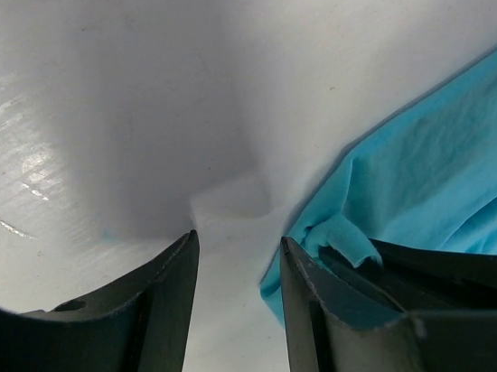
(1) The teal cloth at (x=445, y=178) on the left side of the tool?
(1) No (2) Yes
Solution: (1) No
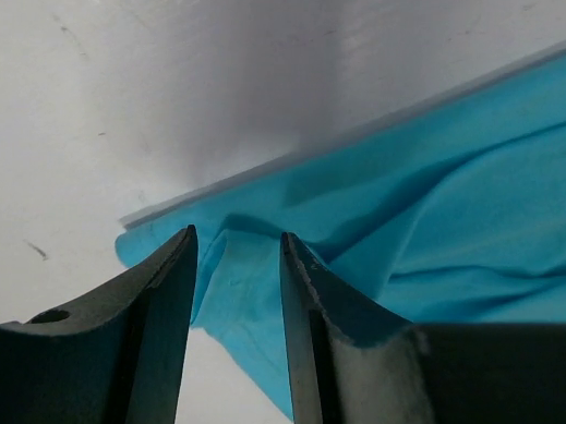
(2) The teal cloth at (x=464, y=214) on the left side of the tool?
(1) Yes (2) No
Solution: (2) No
